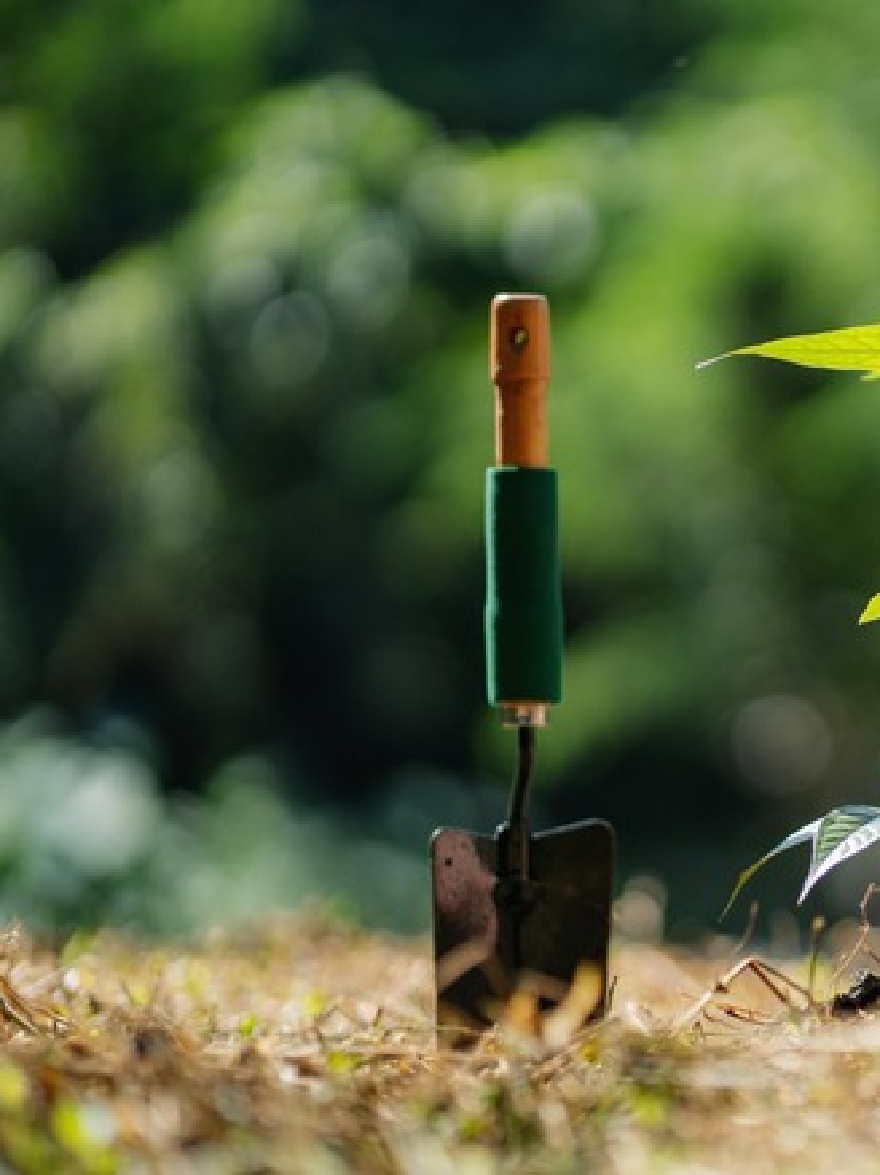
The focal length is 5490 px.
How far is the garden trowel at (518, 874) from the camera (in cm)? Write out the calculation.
Edge pixels: (500, 294), (500, 1016)
True size ~ 24.2 cm
Apparent size = 1016 - 294 = 722 px
Depth = focal length * true size / apparent size = 5490 * 24.2 / 722 = 184.0 cm
